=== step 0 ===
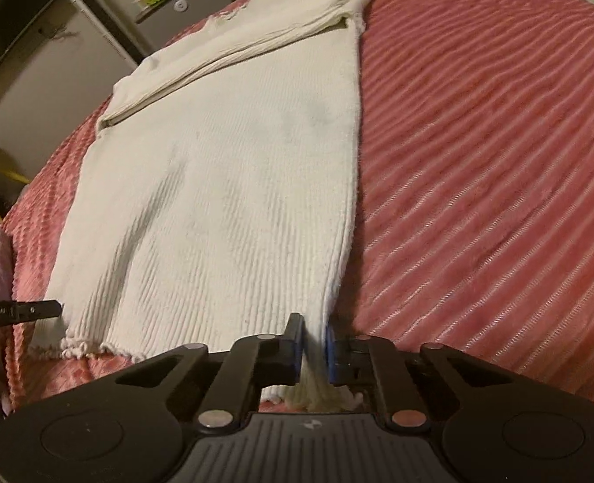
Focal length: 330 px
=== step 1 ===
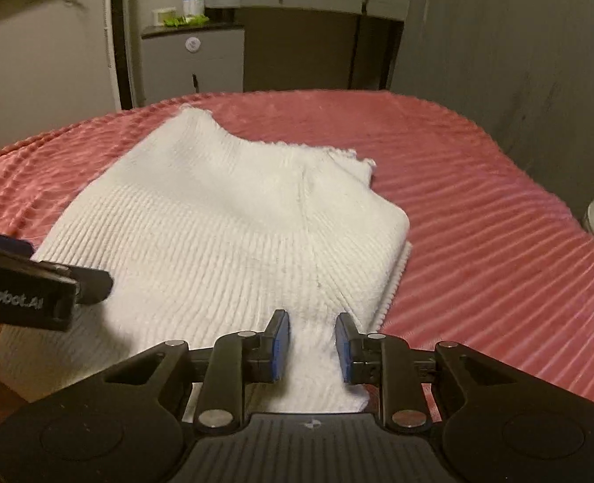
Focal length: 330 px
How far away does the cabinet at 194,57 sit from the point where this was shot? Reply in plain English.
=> From where the picture was taken, the cabinet at 194,57 is about 1.023 m away.
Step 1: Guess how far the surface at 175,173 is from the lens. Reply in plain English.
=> The z-distance from the camera to the surface at 175,173 is 0.231 m.
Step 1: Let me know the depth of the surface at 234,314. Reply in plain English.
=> The camera is separated from the surface at 234,314 by 0.136 m.
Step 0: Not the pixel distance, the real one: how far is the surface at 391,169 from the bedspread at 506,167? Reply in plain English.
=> Going straight from the surface at 391,169 to the bedspread at 506,167 covers 0.065 m.
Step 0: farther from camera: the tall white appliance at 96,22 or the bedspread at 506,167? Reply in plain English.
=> Of the tall white appliance at 96,22 and the bedspread at 506,167, the one farther from the camera is the tall white appliance.
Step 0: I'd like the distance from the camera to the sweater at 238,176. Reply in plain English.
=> The image puts the sweater at 238,176 at a depth of 0.220 m.
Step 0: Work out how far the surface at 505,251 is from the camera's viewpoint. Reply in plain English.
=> The surface at 505,251 has a depth from the camera of 0.128 m.
